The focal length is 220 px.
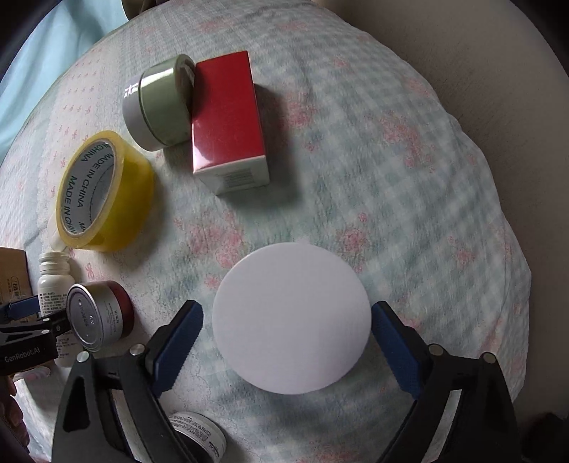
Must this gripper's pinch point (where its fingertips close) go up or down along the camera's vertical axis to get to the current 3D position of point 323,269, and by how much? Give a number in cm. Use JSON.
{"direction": "up", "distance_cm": 2.6}

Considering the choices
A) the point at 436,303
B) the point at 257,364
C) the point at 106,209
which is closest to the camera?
the point at 257,364

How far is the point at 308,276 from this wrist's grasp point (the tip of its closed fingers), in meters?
0.048

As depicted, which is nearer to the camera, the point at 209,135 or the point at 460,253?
the point at 209,135

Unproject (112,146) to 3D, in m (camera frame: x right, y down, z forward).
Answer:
(-0.125, -0.071, 0.109)

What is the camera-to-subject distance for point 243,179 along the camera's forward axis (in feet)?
0.419

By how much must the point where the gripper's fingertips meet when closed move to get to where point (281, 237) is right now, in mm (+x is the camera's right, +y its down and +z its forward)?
(-3, -41, 10)

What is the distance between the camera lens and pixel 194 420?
11.9 centimetres

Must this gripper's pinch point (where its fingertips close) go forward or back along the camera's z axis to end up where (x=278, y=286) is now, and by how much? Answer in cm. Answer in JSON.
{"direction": "back", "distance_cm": 4.2}

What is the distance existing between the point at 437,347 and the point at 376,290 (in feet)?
0.233

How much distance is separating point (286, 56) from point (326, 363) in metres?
0.243

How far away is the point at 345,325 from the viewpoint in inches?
3.33

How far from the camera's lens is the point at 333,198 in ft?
0.459

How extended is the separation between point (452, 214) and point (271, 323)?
162mm

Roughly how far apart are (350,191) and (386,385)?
0.469 feet

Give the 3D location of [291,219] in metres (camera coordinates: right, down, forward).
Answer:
(0.004, -0.016, 0.140)

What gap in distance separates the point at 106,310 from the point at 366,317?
16.5 centimetres

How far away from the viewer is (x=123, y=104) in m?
0.089

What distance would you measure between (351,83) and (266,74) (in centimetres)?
7.6

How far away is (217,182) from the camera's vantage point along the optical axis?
0.124 meters

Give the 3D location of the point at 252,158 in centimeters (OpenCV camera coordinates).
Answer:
(-1.7, -4.5, 10.7)

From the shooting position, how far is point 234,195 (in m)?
0.143

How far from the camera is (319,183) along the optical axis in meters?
0.141

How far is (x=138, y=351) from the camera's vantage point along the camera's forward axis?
0.211ft

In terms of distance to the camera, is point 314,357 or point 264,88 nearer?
point 314,357

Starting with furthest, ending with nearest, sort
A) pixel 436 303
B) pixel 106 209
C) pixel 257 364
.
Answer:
pixel 436 303
pixel 106 209
pixel 257 364
